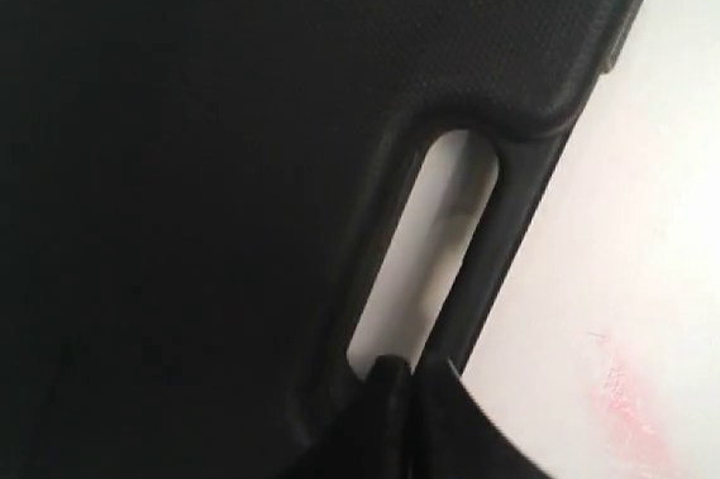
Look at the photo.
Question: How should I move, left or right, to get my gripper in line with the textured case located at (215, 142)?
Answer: Left

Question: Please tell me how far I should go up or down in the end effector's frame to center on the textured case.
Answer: 0.043 m up

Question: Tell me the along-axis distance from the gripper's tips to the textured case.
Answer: 0.074 m

